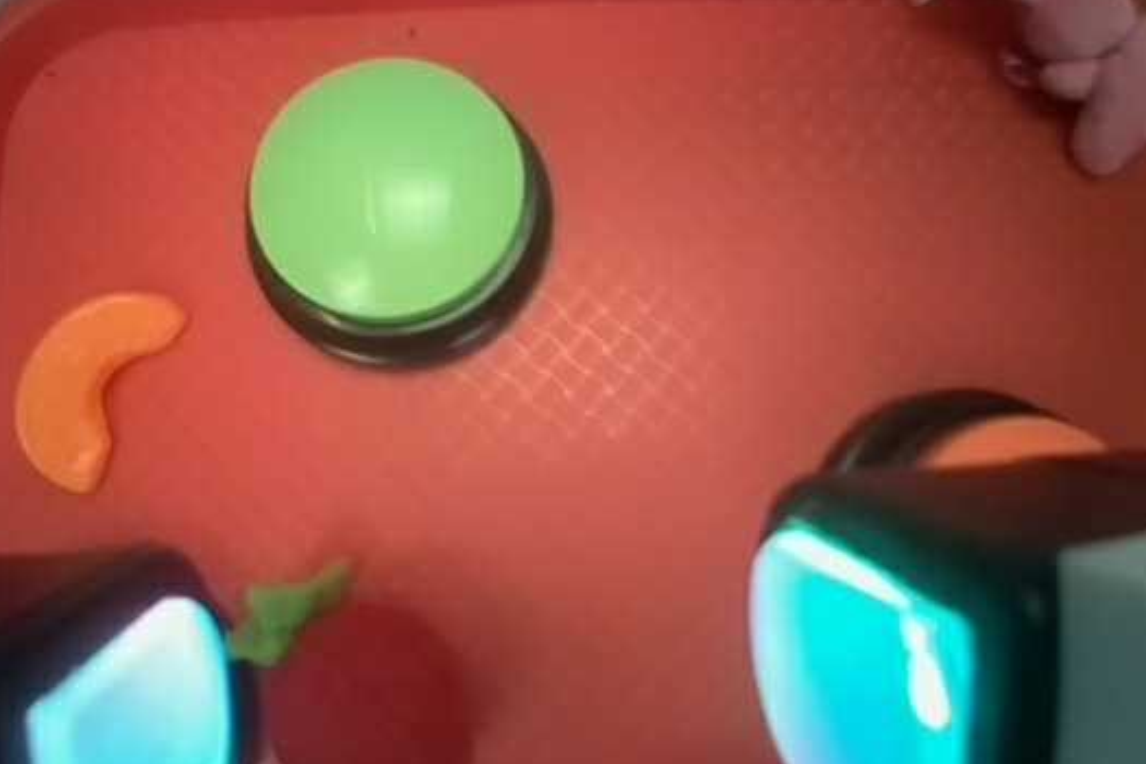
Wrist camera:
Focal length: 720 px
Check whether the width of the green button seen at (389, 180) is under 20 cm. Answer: Yes.
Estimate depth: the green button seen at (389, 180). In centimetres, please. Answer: The distance between the lens and the green button seen at (389, 180) is 17.9 cm.
